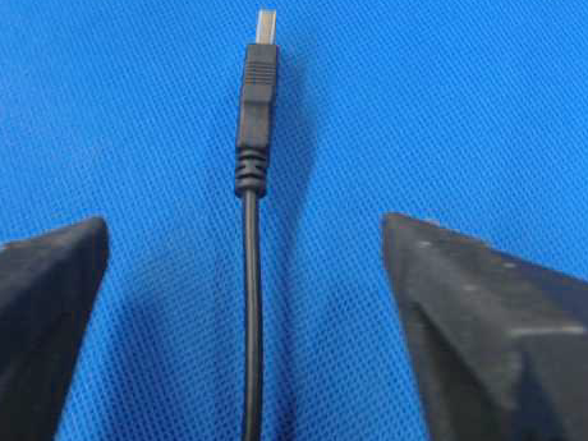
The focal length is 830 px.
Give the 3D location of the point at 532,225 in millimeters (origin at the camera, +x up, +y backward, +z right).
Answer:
(-1, -178, 50)

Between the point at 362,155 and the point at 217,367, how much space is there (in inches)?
2.28

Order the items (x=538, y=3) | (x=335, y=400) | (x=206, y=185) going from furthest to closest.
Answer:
1. (x=538, y=3)
2. (x=206, y=185)
3. (x=335, y=400)

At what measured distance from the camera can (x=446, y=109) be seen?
19.2 centimetres

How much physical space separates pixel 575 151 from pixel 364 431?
79mm

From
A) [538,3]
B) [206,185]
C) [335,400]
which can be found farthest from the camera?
[538,3]

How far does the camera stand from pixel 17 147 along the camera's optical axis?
0.189 metres

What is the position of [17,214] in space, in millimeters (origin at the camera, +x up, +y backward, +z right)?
(1, -181, -61)

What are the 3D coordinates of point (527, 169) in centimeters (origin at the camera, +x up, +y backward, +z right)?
(1.1, -18.4, 5.1)

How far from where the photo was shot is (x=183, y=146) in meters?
0.188

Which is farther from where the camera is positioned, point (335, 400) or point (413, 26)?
point (413, 26)

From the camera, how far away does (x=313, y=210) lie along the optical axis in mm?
179

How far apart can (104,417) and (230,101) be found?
0.076m

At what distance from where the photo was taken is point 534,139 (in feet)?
0.616

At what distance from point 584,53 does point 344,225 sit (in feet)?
0.238

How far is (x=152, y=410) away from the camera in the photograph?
157 mm

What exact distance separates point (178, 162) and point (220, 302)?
1.44 inches

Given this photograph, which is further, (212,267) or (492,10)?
(492,10)

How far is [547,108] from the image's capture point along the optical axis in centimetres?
19.1

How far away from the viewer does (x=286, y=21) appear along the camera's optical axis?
20.2cm

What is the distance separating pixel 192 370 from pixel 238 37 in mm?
84

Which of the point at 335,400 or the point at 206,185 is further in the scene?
the point at 206,185

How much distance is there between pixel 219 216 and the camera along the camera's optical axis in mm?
177
